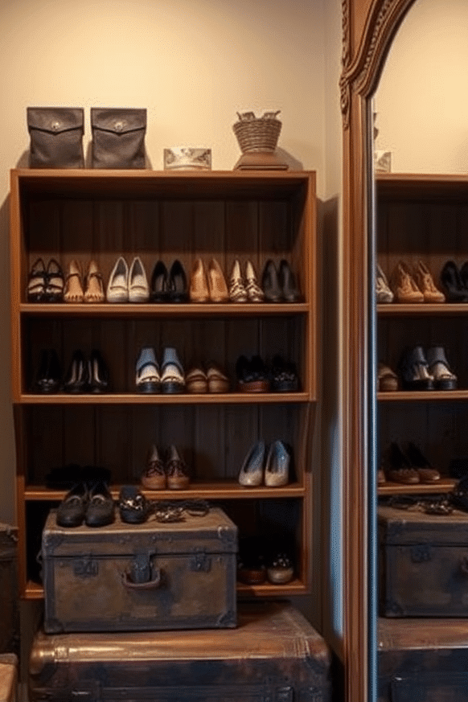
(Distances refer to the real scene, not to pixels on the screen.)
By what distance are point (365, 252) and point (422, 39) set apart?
527 mm

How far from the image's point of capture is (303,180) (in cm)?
275

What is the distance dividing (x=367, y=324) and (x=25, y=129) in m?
1.45

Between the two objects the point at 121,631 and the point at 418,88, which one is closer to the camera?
the point at 418,88

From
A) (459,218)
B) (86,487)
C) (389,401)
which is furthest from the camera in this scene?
(86,487)

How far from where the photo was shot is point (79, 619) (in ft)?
7.64

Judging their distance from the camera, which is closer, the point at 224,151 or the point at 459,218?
the point at 459,218

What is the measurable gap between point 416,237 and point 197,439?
4.26 ft

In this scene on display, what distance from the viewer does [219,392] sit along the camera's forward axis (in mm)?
2737

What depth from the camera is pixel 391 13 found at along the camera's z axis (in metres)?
2.02

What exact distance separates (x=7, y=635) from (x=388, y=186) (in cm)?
162

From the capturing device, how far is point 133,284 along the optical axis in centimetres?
275

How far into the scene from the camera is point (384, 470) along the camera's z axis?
2.05 metres

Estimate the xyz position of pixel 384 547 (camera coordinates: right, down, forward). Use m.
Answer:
(0.36, 0.47, 2.05)

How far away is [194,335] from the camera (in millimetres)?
2961

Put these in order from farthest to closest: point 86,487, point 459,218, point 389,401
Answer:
point 86,487 → point 389,401 → point 459,218

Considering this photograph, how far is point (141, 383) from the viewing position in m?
2.68

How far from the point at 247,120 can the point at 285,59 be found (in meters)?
0.43

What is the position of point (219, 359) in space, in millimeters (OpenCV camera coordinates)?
(-52, 32, 2959)

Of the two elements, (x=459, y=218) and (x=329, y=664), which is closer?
(x=459, y=218)

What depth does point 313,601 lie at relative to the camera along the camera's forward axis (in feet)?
9.65

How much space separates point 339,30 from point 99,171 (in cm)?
91

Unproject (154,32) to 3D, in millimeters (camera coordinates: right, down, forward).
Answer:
(-272, -1068, 3017)
